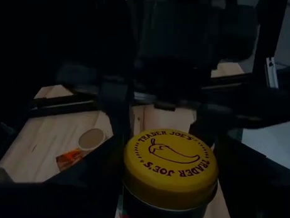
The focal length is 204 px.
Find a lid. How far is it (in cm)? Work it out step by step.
Location: (169, 159)
Edges: (125, 169), (217, 169)
Span in the image = 217 - 125 = 92 px
True span ≈ 3.9 cm
Depth = focal length * true span / span in the image = 204 * 3.9 / 92 = 8.6 cm
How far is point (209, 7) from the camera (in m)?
0.111
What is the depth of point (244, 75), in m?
0.621
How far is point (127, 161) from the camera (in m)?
0.087
